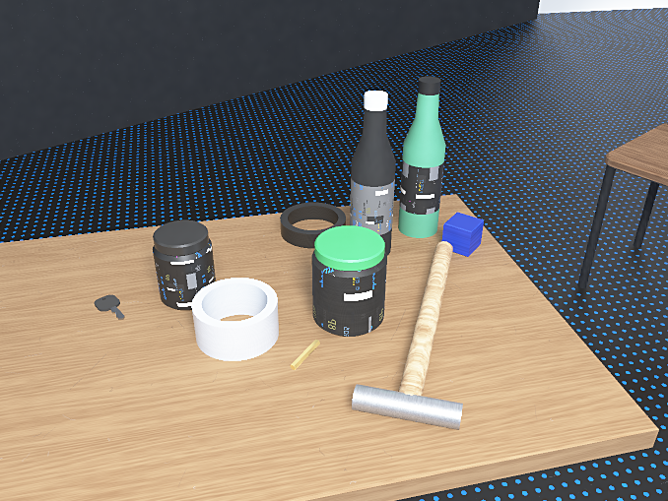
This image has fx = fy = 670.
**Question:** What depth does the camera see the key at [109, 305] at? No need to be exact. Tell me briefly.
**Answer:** I'd say 33 inches.

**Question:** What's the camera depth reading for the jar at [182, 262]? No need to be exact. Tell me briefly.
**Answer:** It's about 31 inches away.

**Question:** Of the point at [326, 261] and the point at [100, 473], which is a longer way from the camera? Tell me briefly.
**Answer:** The point at [326, 261] is deeper.

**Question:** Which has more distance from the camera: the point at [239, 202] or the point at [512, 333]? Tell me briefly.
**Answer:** The point at [239, 202] sits farther back.

